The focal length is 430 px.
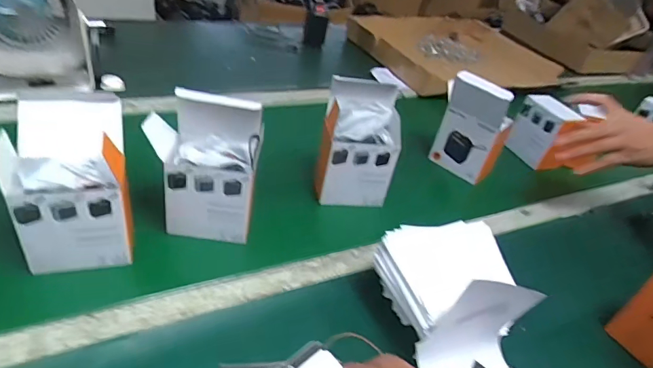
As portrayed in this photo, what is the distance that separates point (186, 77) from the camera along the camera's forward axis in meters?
1.065

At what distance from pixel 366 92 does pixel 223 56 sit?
60.0 centimetres

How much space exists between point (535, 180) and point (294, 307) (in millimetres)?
594

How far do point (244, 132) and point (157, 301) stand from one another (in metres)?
0.206

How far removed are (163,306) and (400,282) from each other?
24.6cm

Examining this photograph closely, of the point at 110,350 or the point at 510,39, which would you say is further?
the point at 510,39

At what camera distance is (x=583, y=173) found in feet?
2.349

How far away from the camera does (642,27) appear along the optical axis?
1.127 meters

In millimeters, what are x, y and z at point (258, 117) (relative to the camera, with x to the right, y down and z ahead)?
(-78, -75, 491)

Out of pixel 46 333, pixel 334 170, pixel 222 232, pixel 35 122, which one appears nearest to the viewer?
pixel 46 333

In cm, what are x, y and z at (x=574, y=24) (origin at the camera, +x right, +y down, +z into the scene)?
(69.0, -44.3, 120.1)

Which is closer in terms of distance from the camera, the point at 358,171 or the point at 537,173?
the point at 358,171

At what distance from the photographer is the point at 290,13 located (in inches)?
69.38

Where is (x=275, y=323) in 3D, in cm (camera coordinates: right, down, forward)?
(-5.3, 14.7, 45.5)

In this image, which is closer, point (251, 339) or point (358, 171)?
point (251, 339)

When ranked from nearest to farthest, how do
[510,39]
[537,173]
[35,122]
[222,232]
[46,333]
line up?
[46,333], [35,122], [222,232], [537,173], [510,39]

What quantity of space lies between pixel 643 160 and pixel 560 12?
826mm

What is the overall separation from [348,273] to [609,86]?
124.4 centimetres

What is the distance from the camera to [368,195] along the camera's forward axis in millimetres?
637

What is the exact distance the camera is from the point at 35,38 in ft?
2.368

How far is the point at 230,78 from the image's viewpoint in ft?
3.522

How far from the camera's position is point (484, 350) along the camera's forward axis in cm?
44.8

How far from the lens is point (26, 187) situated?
409 millimetres
